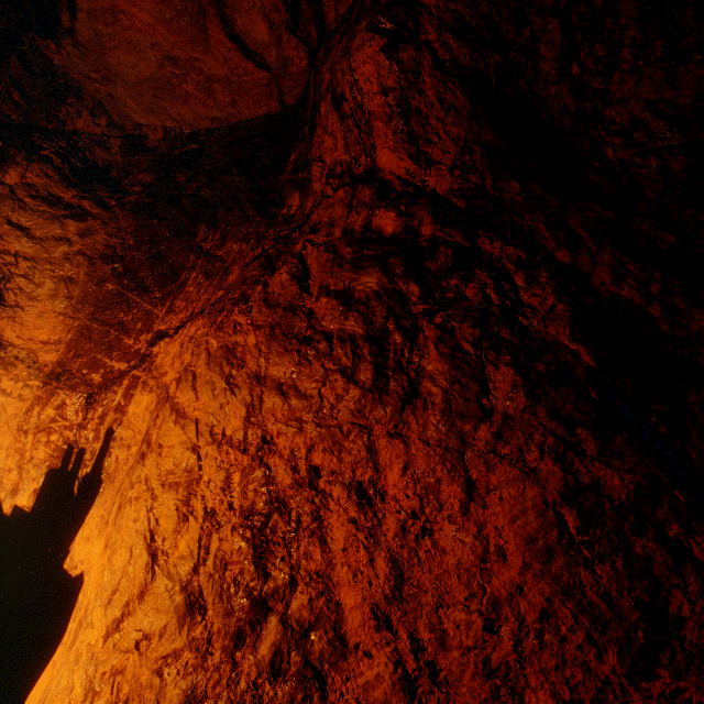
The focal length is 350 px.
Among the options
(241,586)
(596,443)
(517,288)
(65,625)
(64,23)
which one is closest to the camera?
(596,443)

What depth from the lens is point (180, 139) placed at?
310 cm

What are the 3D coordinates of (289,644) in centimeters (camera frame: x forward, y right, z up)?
(137, -24, -114)

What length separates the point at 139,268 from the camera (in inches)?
114

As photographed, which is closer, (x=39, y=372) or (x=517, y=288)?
(x=517, y=288)

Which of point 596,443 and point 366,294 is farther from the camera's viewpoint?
point 366,294

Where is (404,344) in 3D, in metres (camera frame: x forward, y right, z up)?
(1.44, 0.21, 0.03)

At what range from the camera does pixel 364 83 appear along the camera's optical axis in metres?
1.51

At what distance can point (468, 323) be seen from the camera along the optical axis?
138 centimetres

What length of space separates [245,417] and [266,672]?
993mm

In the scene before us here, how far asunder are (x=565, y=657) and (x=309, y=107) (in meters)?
2.94

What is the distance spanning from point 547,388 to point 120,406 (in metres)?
2.58

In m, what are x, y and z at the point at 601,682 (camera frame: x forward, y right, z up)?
(1.09, 0.77, -1.02)

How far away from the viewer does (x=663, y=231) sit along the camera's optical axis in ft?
4.30

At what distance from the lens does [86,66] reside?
2.80 m

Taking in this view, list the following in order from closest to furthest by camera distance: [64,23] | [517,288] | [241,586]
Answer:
[517,288], [241,586], [64,23]

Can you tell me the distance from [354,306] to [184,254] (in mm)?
1870

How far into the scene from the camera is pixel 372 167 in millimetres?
1654

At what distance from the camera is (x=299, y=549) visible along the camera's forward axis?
145cm

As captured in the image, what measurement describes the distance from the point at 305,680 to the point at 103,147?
4.24m

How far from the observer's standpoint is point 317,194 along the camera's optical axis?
6.58ft

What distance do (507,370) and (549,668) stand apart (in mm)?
970

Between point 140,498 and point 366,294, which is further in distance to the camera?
point 140,498
